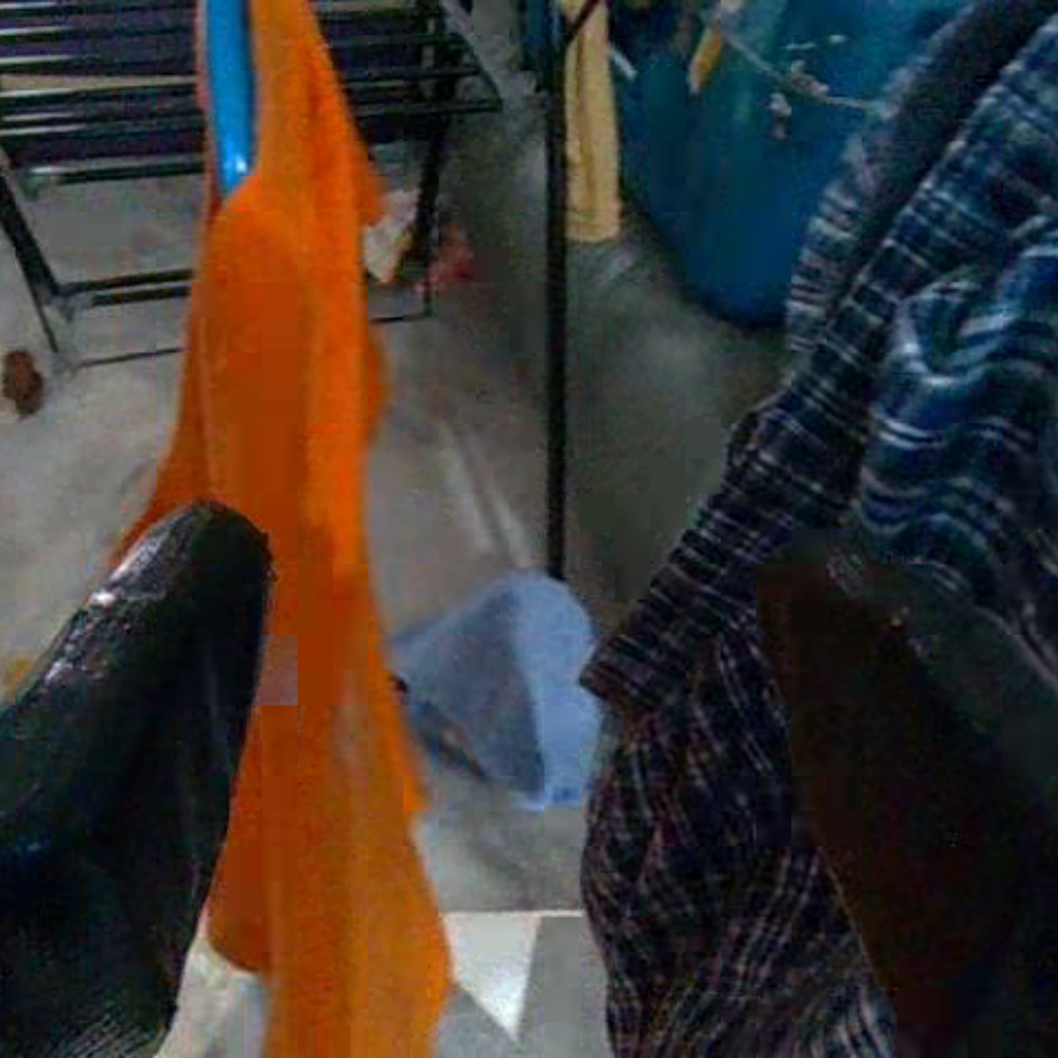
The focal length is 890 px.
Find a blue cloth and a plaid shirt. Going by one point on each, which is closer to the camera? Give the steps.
Blue cloth: at (490, 673), depth ~ 87.1 cm
Plaid shirt: at (955, 413), depth ~ 16.5 cm
Depths: 16.5 < 87.1
Answer: plaid shirt
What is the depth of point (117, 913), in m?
0.061
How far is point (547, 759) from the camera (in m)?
0.835
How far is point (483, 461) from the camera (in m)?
1.141
